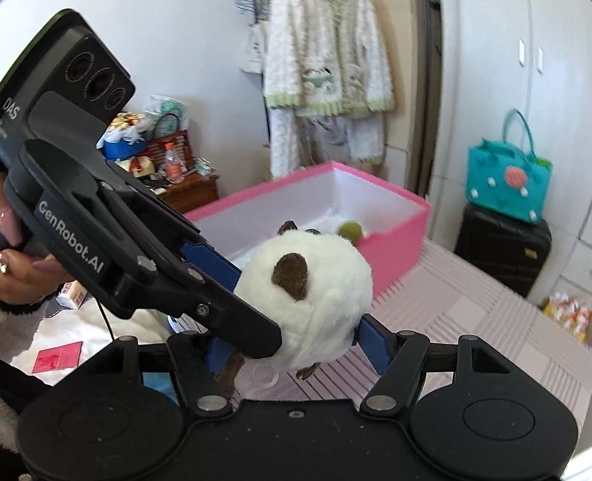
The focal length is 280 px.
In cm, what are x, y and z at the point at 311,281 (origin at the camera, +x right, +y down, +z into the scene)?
(0.6, 1.7, 12.0)

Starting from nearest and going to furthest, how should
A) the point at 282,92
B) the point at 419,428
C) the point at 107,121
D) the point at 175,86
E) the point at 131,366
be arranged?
the point at 419,428 < the point at 131,366 < the point at 107,121 < the point at 282,92 < the point at 175,86

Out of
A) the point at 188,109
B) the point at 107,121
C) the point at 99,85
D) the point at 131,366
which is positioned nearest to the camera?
the point at 131,366

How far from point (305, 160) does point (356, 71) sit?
0.694m

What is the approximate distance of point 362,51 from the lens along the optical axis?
0.983 m

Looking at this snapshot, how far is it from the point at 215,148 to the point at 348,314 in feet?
5.109

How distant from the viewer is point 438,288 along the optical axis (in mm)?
387

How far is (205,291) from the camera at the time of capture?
0.106 metres

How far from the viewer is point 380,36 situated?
0.937 meters

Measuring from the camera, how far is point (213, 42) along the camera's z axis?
1.185m

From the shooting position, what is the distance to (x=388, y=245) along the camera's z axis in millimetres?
327

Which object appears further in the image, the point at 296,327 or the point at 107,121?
the point at 107,121

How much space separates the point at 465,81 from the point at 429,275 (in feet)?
2.857

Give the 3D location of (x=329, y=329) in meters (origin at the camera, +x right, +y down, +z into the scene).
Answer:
(0.015, 0.039, 0.121)

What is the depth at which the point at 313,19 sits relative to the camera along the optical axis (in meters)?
0.822

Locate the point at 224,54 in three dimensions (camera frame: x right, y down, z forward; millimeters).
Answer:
(-375, -987, 1252)

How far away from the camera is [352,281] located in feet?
0.408

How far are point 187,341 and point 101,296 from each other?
34 millimetres

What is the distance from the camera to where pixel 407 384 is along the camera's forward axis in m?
0.063

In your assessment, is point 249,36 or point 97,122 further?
point 249,36

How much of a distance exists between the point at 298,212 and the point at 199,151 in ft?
3.850

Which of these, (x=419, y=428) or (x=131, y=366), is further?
(x=131, y=366)

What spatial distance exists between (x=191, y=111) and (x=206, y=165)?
1.218 feet
